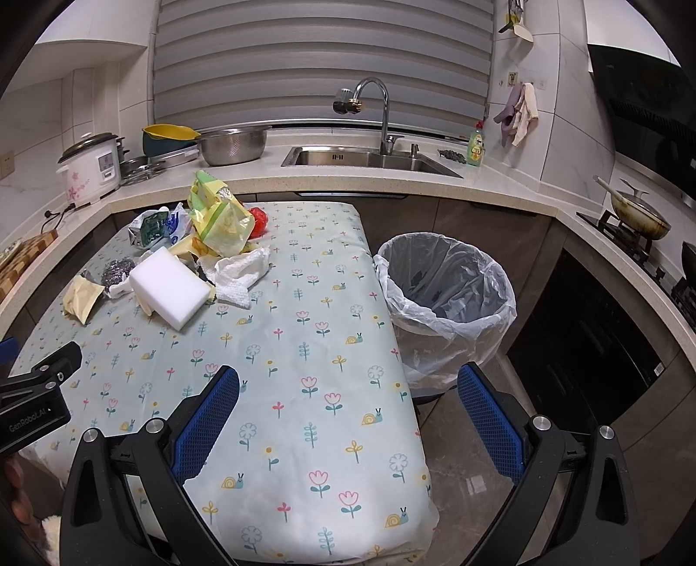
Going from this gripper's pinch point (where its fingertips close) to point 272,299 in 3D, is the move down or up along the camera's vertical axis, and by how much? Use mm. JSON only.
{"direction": "up", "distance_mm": 27}

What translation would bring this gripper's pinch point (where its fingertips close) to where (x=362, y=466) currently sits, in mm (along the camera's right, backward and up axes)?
(10, -61, -106)

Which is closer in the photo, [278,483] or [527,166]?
[278,483]

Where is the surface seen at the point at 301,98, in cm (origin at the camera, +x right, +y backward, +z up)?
(-21.2, -95.4, 85.9)

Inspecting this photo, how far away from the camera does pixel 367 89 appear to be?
968 mm

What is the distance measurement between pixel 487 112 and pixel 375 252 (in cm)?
105.5

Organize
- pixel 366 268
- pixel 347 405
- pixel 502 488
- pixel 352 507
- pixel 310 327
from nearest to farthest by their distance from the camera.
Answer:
pixel 352 507
pixel 347 405
pixel 310 327
pixel 366 268
pixel 502 488

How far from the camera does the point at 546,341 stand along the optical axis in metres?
0.852

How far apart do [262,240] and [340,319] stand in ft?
0.827

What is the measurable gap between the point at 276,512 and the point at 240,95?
4.438 feet

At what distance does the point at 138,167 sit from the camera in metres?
0.752

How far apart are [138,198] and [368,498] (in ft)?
2.796

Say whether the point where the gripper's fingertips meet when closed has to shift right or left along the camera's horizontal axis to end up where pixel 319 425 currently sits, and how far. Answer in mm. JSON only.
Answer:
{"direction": "left", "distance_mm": 28}

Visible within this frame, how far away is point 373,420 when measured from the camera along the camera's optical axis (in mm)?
225

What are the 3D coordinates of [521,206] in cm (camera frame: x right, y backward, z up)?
(56.3, -72.2, 28.4)

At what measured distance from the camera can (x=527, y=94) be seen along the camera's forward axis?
2.264 feet

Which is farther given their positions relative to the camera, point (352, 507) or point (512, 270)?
point (512, 270)

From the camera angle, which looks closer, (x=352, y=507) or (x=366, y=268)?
(x=352, y=507)

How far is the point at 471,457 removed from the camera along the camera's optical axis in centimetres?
81.0

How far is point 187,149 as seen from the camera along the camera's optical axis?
0.835 m

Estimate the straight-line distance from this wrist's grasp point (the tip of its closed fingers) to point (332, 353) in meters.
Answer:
0.160

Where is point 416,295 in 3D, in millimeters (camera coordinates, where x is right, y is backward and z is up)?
(158, -624, -6)

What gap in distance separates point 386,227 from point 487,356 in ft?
1.549

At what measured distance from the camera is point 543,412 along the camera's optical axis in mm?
817

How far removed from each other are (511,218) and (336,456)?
2.902 feet

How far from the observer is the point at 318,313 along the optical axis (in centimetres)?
33.3

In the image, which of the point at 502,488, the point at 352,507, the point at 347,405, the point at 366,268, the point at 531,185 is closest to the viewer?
the point at 352,507
